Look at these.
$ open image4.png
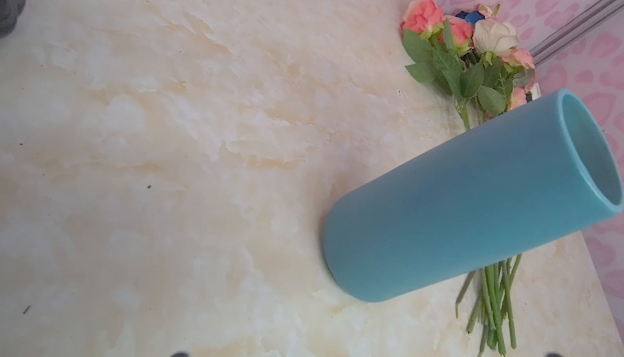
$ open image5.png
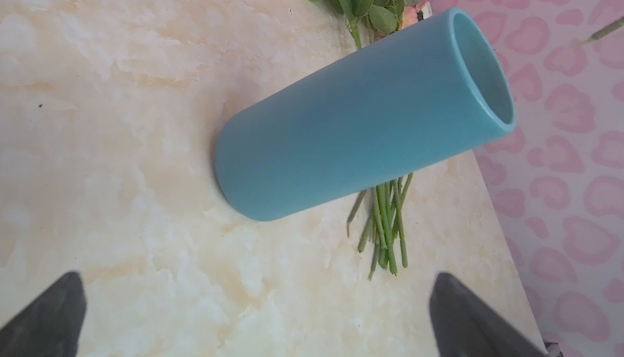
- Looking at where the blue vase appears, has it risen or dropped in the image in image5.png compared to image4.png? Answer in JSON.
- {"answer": "risen"}
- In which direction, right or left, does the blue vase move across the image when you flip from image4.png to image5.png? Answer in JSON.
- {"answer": "left"}
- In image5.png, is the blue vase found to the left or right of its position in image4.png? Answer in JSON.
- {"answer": "left"}
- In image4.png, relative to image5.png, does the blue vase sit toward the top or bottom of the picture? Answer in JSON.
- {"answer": "bottom"}
